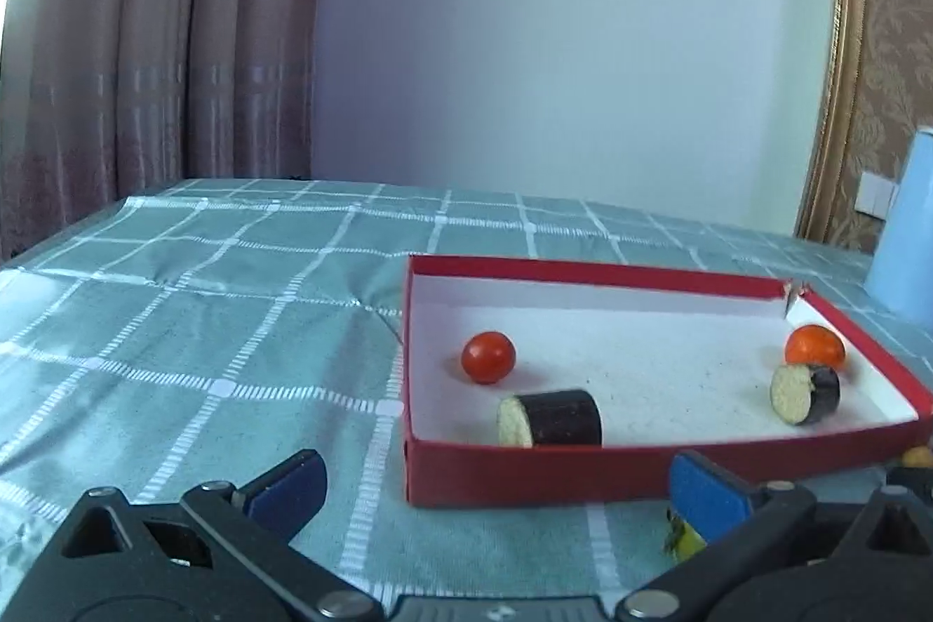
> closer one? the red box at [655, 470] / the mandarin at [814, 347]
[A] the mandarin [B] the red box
B
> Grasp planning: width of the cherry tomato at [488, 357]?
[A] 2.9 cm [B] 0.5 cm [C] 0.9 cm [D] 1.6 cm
A
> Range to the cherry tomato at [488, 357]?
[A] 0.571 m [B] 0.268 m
B
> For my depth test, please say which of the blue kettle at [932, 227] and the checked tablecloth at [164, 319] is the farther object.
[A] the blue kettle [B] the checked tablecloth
A
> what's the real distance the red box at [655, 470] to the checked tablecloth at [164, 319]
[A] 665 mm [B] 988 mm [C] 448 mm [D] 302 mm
D
